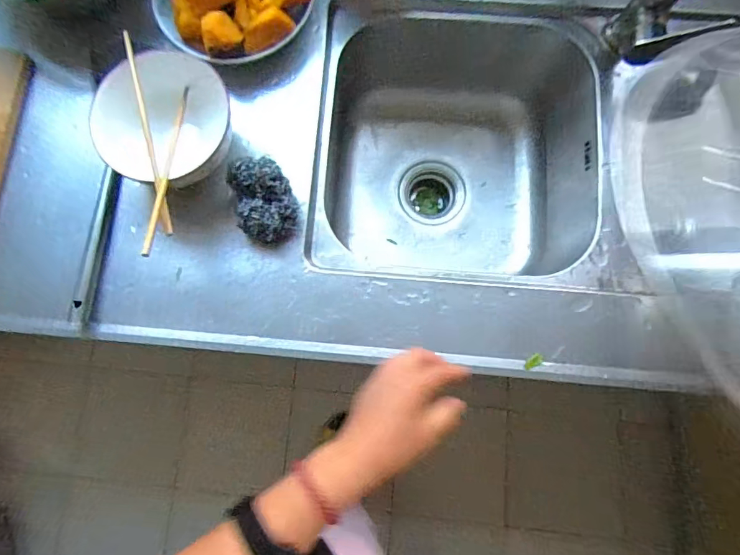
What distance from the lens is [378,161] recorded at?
76.0 centimetres

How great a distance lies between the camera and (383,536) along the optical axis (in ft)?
3.960

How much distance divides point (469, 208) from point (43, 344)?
1.236 m

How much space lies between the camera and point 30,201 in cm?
52.4

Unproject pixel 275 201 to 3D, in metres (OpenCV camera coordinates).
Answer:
(-0.106, -0.085, 0.489)

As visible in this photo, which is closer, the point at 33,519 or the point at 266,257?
the point at 266,257

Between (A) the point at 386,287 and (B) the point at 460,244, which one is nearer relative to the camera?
(A) the point at 386,287

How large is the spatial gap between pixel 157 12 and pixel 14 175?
275mm

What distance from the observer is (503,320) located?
1.733 feet

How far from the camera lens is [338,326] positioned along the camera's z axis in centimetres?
51.9

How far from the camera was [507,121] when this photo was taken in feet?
2.409

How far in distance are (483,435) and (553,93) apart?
91.3cm

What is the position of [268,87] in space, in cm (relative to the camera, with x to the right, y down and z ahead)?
(-13.3, -24.7, 56.9)

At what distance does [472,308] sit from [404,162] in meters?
0.341

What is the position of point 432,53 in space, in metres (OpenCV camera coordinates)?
(0.096, -0.354, 0.712)

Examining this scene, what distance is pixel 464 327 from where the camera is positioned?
1.725ft

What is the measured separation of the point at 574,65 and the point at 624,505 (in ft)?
3.890

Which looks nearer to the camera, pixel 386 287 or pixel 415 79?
pixel 386 287

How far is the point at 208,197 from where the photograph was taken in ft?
1.727

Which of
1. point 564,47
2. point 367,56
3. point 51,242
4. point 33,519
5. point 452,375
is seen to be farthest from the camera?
point 33,519

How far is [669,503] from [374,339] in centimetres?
114.7

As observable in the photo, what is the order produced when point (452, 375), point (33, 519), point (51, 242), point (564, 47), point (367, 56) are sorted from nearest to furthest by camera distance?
point (452, 375), point (51, 242), point (564, 47), point (367, 56), point (33, 519)

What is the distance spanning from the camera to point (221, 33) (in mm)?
505
